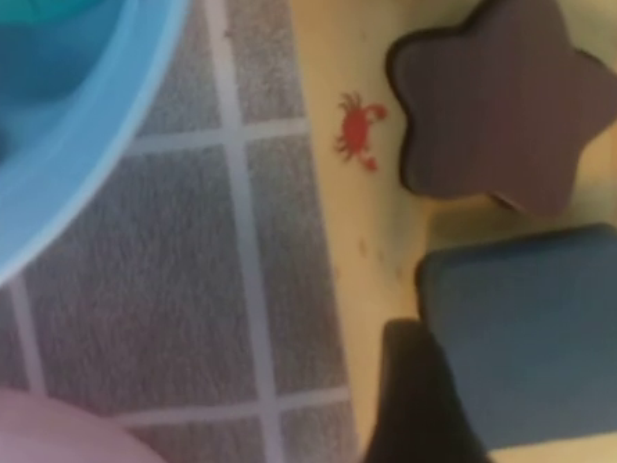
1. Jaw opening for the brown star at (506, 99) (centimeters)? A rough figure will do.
3 cm, roughly.
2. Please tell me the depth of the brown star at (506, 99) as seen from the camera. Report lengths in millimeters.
The depth is 131 mm.
